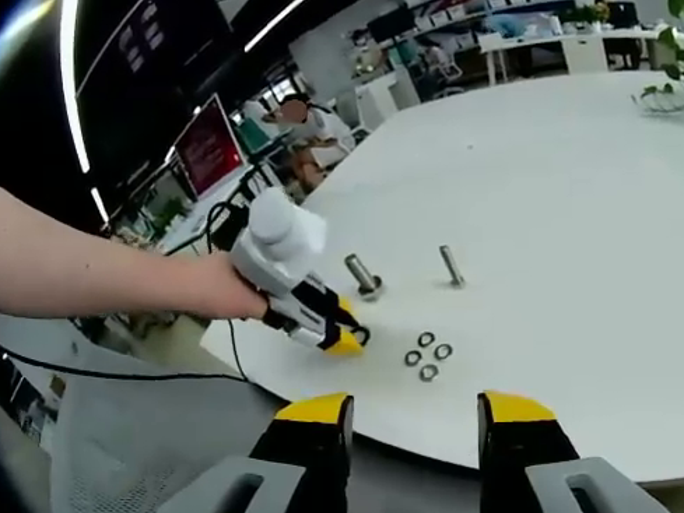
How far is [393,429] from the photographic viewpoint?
0.243 meters

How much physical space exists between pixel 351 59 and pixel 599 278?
5784 millimetres

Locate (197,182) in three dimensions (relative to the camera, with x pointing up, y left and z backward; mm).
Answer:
(256, 518, -935)

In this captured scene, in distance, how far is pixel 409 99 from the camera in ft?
11.824

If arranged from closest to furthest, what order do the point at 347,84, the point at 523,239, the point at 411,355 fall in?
the point at 411,355 < the point at 523,239 < the point at 347,84

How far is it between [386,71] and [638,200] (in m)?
4.734

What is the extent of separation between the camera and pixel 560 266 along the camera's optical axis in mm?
258

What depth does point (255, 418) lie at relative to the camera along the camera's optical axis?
1.145ft

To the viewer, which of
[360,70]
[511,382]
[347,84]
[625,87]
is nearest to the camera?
[511,382]

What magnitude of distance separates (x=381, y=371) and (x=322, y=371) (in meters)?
0.084

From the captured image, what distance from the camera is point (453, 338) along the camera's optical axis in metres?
0.280

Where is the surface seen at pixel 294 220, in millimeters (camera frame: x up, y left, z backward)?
(28, 38, -229)

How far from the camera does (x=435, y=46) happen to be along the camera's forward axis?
3.480 metres

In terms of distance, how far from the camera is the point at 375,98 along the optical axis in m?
3.241

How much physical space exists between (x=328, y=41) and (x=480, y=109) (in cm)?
539.3

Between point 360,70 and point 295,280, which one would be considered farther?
point 360,70

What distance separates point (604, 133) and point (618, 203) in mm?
246

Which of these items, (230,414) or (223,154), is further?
(223,154)

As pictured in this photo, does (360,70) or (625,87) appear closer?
(625,87)

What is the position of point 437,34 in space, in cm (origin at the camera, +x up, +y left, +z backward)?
(394.8, -141.9, -392.5)

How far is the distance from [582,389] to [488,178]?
388mm

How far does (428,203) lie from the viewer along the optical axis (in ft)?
1.630

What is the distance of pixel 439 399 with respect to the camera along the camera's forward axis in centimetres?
24.0
